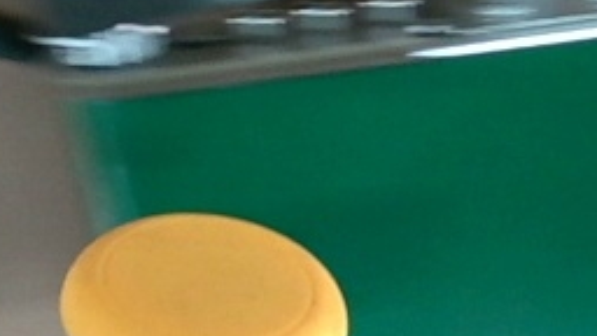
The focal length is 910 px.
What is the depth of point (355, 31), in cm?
19.7
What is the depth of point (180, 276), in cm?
12.9
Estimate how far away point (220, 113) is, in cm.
19.7
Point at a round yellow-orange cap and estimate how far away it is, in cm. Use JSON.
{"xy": [208, 313], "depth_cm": 12.3}
